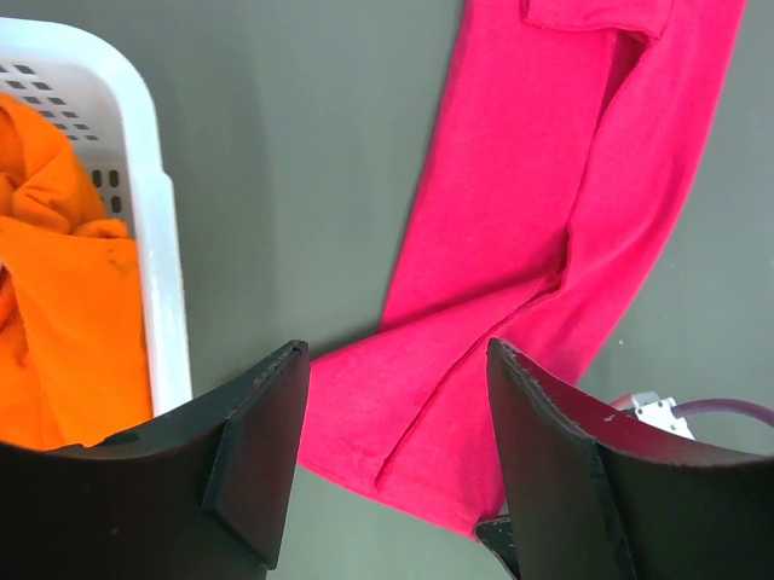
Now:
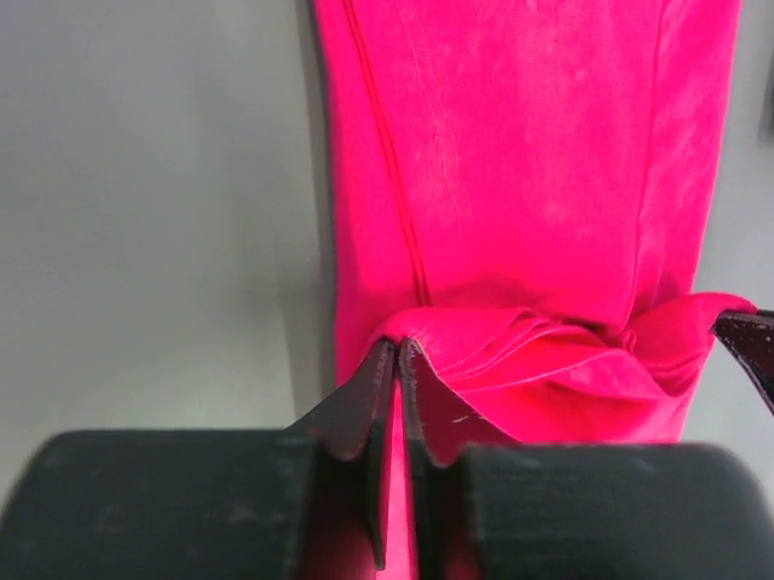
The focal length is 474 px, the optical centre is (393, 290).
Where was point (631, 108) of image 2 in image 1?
out of view
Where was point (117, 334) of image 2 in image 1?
[396, 40]
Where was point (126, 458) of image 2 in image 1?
on the gripper
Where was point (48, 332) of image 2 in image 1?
[373, 33]
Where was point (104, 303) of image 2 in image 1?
[393, 25]
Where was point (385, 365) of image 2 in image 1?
on the gripper
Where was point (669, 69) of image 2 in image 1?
out of view
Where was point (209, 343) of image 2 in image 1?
[430, 54]
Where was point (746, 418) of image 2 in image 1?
out of view
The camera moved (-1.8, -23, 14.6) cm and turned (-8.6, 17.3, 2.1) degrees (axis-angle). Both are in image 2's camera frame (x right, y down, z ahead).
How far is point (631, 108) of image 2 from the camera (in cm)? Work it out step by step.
In image 1: out of view, so can't triangulate
Depth by eye: about 21.6 cm
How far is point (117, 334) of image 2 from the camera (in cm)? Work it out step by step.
In image 1: (396, 40)
Lens distortion: small
With the camera's turn undone = (396, 40) rotated by (8.6, -17.3, -2.1) degrees = (229, -73)
Disparity in y = -73 - 334 = -407 px
Pixels from centre = -73 - 290 = -363 px
Depth = (focal length * move down - pixels from centre * move ahead) / disparity = (474 * (-23) - (-363) * 14.6) / (-407) = (-10902 - (-5299.8)) / (-407) = -5602.2 / (-407) = 13.8 cm
